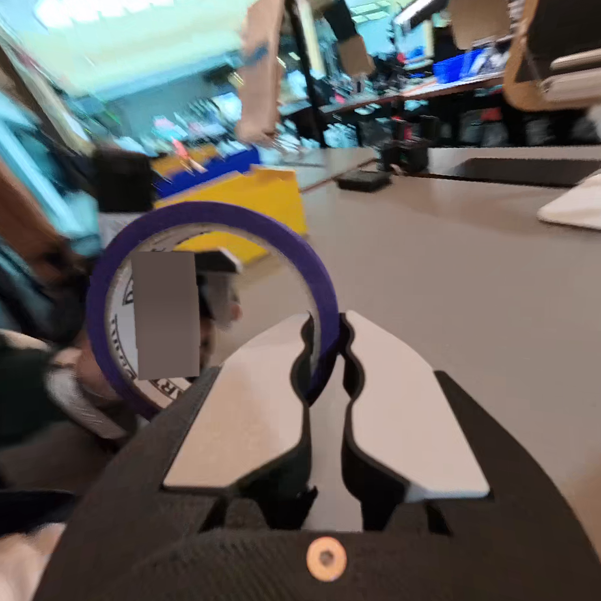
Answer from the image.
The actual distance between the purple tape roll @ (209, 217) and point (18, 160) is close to 6.94 meters.
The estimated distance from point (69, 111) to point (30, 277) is 5.41 meters.
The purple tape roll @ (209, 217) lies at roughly 0.12 meters from the camera.
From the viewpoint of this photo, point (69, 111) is 5.63 meters away.
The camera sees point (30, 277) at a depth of 1.56 meters.
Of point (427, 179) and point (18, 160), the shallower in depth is point (427, 179).
